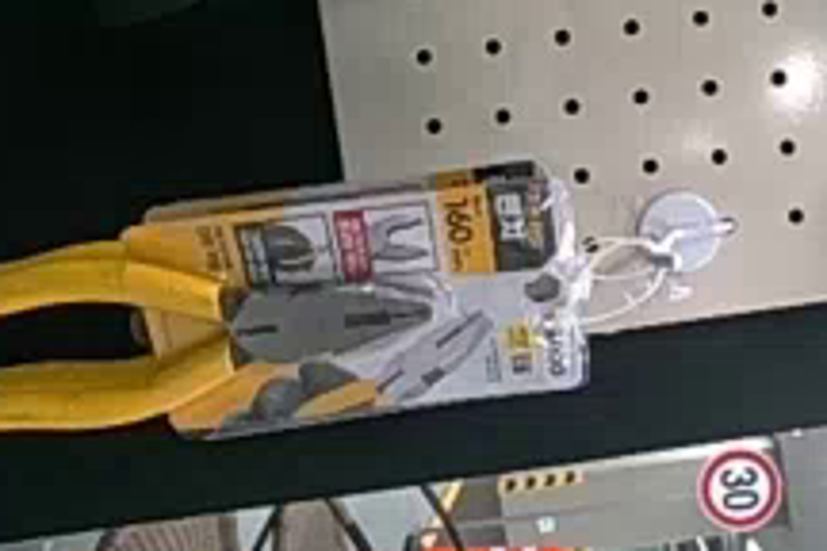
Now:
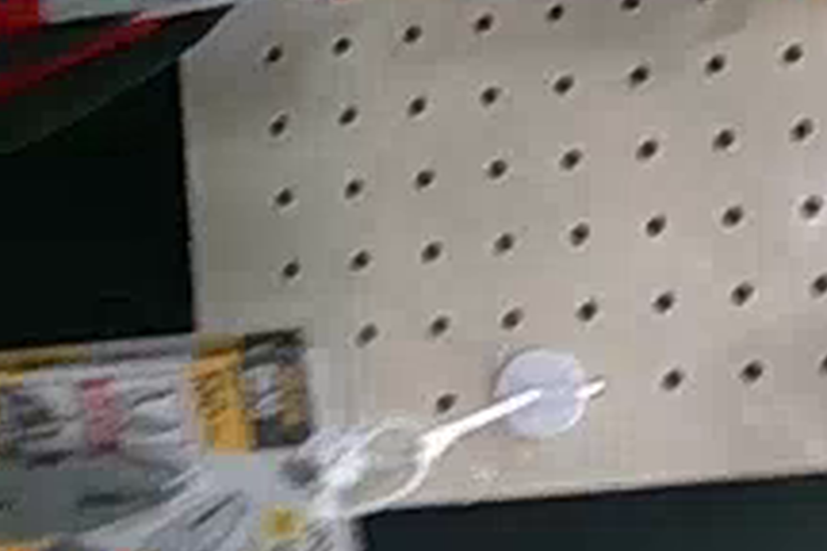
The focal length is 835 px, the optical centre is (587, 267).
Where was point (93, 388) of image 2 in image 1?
[348, 219]
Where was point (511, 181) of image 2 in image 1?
[644, 39]
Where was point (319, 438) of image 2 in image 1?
[558, 258]
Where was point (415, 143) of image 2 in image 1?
[551, 3]
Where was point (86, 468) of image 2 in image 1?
[348, 293]
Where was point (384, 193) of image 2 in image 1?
[523, 51]
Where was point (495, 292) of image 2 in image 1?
[634, 142]
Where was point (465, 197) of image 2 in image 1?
[601, 53]
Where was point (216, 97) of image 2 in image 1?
out of view
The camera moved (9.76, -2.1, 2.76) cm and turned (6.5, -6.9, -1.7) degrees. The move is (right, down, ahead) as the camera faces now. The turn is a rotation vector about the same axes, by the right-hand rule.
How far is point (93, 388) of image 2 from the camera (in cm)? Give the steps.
In image 1: (348, 219)
Lens distortion: small
Corrected for the turn = (348, 219) rotated by (-6.5, 6.9, 1.7) degrees = (454, 309)
Parallax in x = 454 - 93 = 361 px
Pixels from centre = 454 - 587 = -133 px
Depth = (focal length * move right - pixels from centre * move ahead) / parallax = (835 * 9.76 - (-133) * 2.76) / 361 = (8149.6 - (-367.08)) / 361 = 8516.68 / 361 = 23.6 cm
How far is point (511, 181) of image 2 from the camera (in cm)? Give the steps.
In image 1: (644, 39)
Lens distortion: small
Corrected for the turn = (644, 39) rotated by (-6.5, 6.9, 1.7) degrees = (749, 139)
Parallax in x = 749 - 511 = 238 px
Pixels from centre = 749 - 587 = 162 px
Depth = (focal length * move right - pixels from centre * move ahead) / parallax = (835 * 9.76 - 162 * 2.76) / 238 = (8149.6 - 447.12) / 238 = 7702.48 / 238 = 32.4 cm
